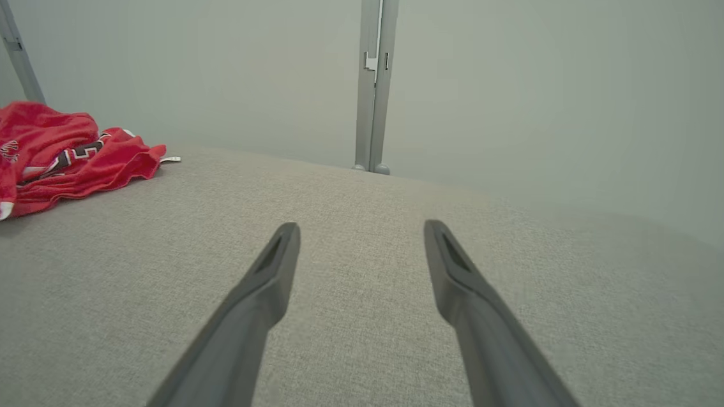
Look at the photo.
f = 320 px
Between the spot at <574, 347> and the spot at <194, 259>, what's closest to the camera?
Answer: Looks like the spot at <574, 347>.
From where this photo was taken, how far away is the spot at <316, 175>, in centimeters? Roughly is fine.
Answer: It's about 44 centimetres away.
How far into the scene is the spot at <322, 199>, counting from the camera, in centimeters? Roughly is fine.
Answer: 38 centimetres or so.
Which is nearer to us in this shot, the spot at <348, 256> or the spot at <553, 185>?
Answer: Going with the spot at <348, 256>.
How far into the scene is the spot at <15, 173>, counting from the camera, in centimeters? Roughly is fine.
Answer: Estimated at 32 centimetres.
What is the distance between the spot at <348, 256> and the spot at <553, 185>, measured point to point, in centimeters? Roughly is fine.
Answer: Best guess: 64 centimetres.
